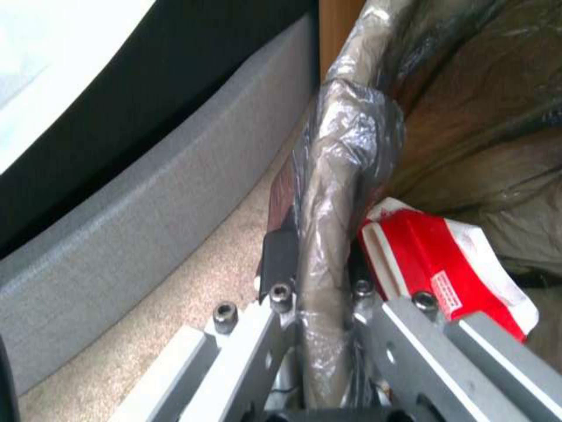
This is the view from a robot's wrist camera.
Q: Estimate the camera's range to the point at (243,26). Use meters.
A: about 0.426 meters
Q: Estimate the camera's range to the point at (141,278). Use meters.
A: about 0.465 meters
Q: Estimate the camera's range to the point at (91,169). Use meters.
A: about 0.351 meters
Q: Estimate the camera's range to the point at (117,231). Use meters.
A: about 0.398 meters
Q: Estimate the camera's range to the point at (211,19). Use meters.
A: about 0.374 meters
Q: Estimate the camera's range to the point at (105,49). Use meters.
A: about 0.286 meters
